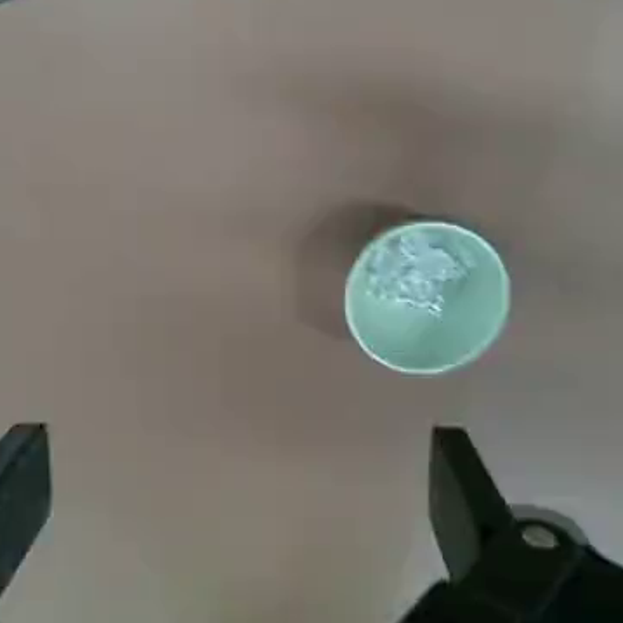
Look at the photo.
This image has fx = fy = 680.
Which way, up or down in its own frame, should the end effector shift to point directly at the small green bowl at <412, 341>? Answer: It's down.
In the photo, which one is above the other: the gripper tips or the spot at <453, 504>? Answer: In the photo, the gripper tips are above the spot at <453, 504>.
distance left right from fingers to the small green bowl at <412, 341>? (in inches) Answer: Best guess: 4.2 inches right.
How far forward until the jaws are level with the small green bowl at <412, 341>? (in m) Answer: 0.364 meters from the fingertips.
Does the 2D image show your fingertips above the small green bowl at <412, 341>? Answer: No.
